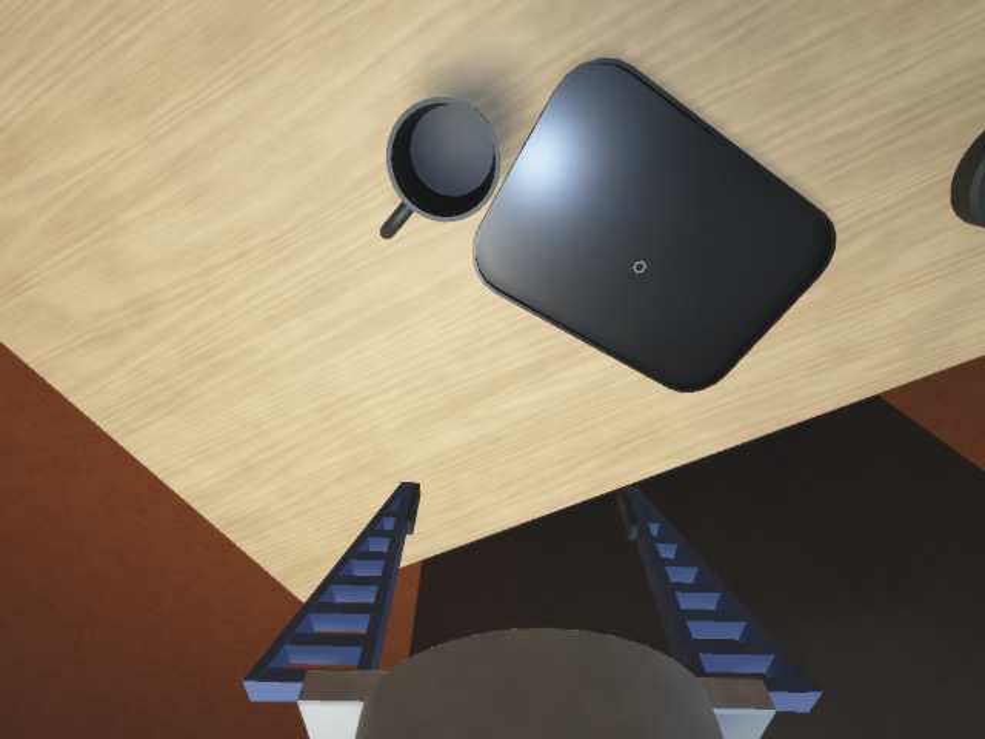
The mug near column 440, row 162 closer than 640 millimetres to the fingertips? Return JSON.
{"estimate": true}

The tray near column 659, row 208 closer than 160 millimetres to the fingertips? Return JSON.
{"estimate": false}

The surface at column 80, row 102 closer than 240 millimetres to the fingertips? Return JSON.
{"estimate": false}

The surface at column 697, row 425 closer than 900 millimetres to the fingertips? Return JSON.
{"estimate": true}

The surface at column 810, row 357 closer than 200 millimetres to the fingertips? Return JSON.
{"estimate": false}

